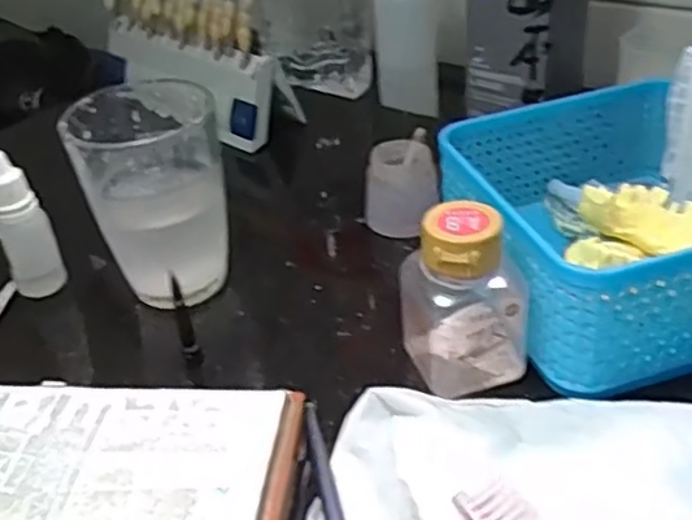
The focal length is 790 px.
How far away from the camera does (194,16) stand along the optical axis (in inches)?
20.16

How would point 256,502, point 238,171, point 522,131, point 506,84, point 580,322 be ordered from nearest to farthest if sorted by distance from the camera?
1. point 256,502
2. point 580,322
3. point 522,131
4. point 506,84
5. point 238,171

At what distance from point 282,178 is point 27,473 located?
11.16 inches

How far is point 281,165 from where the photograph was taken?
52.4cm

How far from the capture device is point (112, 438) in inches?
11.15

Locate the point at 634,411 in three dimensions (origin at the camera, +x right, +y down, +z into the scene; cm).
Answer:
(10.4, 5.5, 28.6)

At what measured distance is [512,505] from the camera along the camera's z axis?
22.9 cm

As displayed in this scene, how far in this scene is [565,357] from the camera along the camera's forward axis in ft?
0.984

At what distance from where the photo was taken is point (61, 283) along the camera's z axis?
40.3 cm

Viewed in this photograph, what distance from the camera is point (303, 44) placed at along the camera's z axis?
56.7 centimetres

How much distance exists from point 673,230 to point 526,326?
0.084 metres

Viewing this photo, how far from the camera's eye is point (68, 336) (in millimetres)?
408

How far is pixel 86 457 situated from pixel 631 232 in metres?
0.237

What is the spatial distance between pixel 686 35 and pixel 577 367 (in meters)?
0.447

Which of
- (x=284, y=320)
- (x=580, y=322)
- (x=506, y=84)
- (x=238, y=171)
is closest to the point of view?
(x=580, y=322)

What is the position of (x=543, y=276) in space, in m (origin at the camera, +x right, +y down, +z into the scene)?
(0.073, 0.006, 0.293)

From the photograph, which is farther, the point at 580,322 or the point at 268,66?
the point at 268,66

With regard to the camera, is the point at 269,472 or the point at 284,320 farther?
the point at 284,320

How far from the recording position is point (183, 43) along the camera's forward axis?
0.533 metres

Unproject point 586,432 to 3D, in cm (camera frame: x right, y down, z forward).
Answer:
(8.5, 6.1, 28.2)

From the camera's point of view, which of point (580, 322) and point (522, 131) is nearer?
point (580, 322)

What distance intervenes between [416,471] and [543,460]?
4.4 centimetres

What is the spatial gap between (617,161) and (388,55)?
0.183 metres
